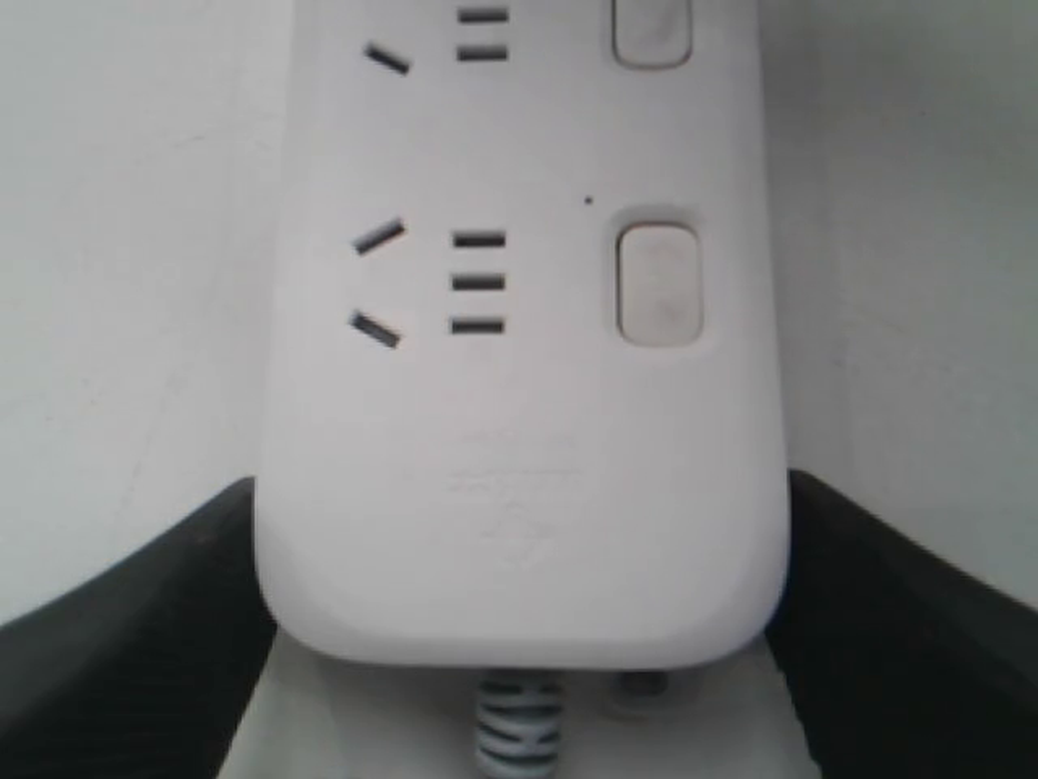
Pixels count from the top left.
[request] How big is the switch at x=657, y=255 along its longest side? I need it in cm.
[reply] 1.7cm
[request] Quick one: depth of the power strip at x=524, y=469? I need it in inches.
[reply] 4.1in
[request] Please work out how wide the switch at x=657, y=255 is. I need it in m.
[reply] 0.011m
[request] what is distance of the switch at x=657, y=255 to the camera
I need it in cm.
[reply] 11.1cm
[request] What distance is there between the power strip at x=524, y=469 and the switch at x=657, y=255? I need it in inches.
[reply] 1.4in
